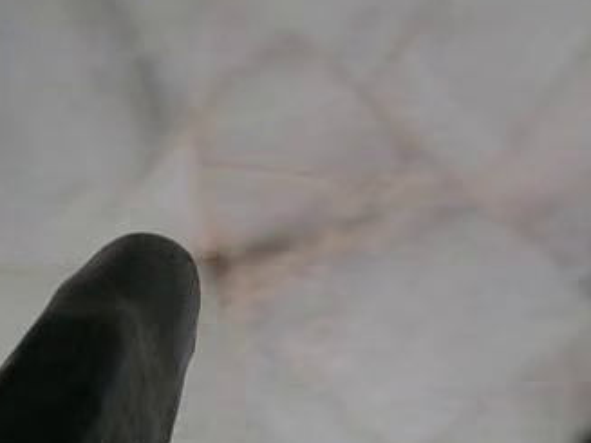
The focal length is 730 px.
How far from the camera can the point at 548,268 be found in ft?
2.031

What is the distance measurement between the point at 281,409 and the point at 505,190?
0.283 m

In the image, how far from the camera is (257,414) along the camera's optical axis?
26.04 inches

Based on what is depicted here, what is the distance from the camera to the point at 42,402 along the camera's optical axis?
6.5 cm

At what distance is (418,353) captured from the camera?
63.4 cm

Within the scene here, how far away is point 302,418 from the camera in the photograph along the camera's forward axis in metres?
0.651

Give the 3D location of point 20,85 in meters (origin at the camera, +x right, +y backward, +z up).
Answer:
(-0.308, -0.857, 0.153)

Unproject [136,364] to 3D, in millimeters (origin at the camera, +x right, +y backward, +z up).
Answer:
(-16, -75, -15)

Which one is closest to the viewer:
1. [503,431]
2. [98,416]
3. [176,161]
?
[98,416]

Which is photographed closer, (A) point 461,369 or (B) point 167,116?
(A) point 461,369

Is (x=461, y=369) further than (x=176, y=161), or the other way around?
(x=176, y=161)

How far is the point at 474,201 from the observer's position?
0.643 metres

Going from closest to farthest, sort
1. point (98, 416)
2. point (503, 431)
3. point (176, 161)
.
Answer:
point (98, 416), point (503, 431), point (176, 161)

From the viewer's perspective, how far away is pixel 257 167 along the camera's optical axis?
0.702 metres

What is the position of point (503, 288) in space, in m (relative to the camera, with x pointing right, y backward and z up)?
(0.185, -0.626, -0.060)

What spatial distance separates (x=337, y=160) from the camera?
0.680 metres

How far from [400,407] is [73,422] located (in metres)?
0.597

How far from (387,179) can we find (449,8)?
0.175 m

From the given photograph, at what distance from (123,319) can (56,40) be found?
84.1 centimetres

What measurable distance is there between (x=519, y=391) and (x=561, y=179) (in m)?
0.190

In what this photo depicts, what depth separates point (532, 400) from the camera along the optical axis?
1.984 ft

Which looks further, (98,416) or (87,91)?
(87,91)

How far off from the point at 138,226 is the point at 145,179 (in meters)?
0.049
